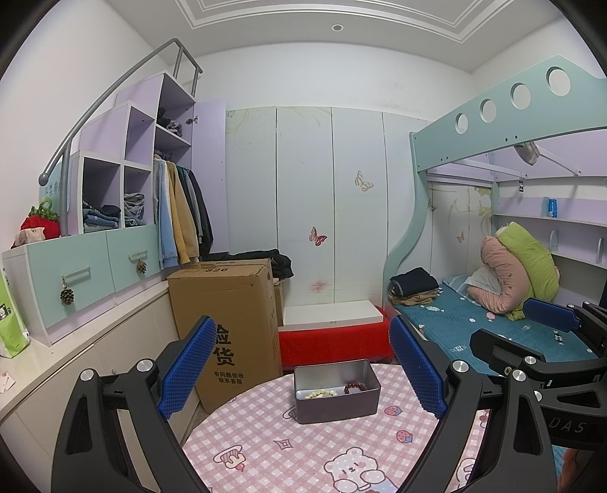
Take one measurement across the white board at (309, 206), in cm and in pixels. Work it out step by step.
True size: about 39.4 cm
Opposite edges: (277, 207), (333, 206)
Size in pixels = sqrt((333 - 277)^2 + (207 - 206)^2) = 56 px
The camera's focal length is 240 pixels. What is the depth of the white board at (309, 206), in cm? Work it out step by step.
Depth = focal length * true size / size in pixels = 240 * 39.4 / 56 = 168.9 cm
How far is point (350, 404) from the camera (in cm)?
32.9
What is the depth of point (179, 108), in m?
1.323
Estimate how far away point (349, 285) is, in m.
1.729
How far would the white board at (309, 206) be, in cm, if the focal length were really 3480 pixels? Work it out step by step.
Depth = focal length * true size / size in pixels = 3480 * 39.4 / 56 = 2448.4 cm
